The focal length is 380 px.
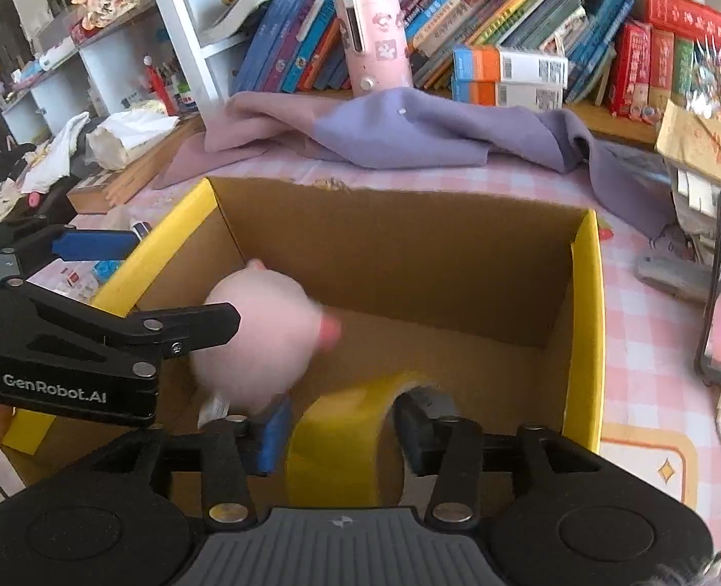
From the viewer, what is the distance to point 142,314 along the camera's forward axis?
0.12 metres

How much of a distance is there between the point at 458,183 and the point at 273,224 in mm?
232

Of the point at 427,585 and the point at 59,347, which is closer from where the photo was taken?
the point at 427,585

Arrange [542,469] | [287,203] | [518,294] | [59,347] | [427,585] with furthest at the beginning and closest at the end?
[287,203] > [518,294] > [59,347] > [542,469] > [427,585]

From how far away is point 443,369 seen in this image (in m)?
0.25

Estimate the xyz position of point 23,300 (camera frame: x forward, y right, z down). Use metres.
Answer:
(0.097, -0.120, 0.001)

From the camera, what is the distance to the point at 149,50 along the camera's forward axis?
2.555 feet

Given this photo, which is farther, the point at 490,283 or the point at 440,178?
the point at 440,178

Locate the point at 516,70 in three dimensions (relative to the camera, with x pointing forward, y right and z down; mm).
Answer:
(386, 196, -277)

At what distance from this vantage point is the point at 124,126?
0.44 meters

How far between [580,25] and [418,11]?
22.3 cm

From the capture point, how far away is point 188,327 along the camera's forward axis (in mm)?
137

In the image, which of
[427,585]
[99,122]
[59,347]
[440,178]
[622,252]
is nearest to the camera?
[427,585]

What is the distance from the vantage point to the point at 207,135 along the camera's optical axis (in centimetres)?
47.6

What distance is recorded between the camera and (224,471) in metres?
0.07

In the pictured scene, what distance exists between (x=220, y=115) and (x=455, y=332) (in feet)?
1.52

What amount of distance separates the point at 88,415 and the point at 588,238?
0.669 ft

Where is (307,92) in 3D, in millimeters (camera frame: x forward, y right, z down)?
(580, -85, -341)

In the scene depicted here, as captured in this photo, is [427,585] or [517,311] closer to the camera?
[427,585]

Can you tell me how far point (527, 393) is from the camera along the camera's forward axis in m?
0.22

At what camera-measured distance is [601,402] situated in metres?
0.10

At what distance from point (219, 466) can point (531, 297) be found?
0.19 metres

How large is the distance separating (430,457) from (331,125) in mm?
405
